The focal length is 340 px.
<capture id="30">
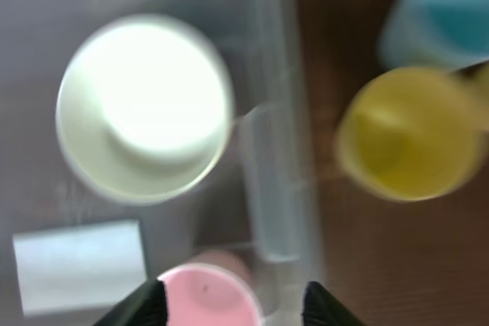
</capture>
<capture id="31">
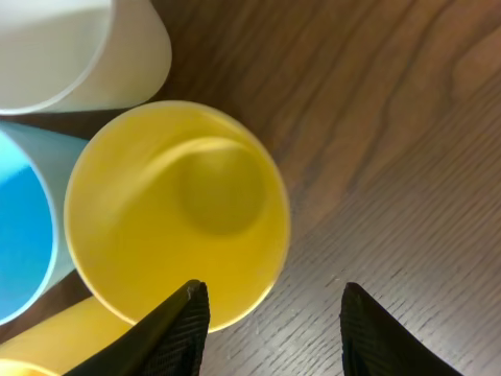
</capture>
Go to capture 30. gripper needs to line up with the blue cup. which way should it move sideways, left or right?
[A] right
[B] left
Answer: [A]
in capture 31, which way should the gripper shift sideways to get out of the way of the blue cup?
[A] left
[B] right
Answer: [B]
